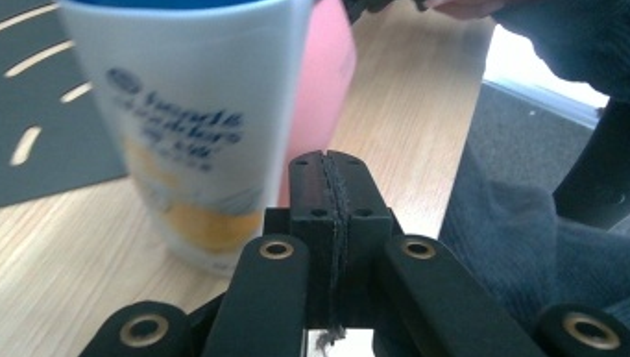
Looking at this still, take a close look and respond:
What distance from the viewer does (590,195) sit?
42.3 cm

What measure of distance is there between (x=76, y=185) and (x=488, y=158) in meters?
1.028

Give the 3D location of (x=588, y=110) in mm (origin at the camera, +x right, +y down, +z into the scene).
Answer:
(741, -186, 1136)

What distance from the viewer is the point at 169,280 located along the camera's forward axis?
182mm

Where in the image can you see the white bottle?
(191, 126)

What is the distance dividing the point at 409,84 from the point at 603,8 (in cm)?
11.0

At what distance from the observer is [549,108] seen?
3.795 feet

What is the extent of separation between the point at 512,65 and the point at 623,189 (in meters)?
0.841

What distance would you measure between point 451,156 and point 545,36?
0.329ft

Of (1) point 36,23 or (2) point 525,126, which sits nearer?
(1) point 36,23

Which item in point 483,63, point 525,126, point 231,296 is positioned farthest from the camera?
point 525,126

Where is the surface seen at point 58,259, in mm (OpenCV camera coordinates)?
(-119, 38, 178)

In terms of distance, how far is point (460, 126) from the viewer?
0.263 meters

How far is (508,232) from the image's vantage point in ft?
0.817

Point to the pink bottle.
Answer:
(331, 54)

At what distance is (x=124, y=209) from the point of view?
0.195 meters

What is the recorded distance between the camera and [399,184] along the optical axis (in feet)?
0.759

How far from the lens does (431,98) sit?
0.271 m

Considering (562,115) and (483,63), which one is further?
(562,115)
